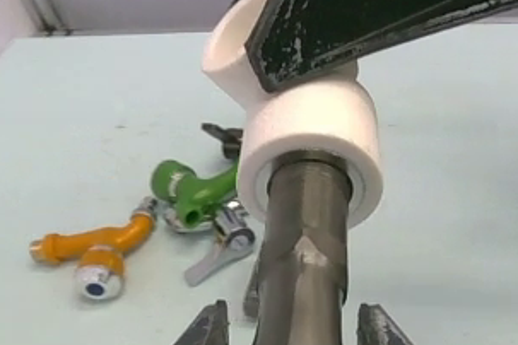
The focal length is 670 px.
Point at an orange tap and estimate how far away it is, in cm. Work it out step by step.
Location: (53, 250)
Edge pixels: (38, 260), (154, 219)
Size in pixels = √((154 − 38)² + (260 − 219)²) = 123 px
True size ≈ 10.8 cm
Depth = focal length × true size ÷ size in pixels = 670 × 10.8 ÷ 123 = 58.8 cm
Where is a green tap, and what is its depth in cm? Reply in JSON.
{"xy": [194, 195], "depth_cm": 56.9}
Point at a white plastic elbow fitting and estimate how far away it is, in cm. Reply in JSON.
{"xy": [327, 115], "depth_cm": 16.6}
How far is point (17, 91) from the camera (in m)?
0.795
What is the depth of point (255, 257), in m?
0.560
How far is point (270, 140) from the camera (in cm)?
16.4
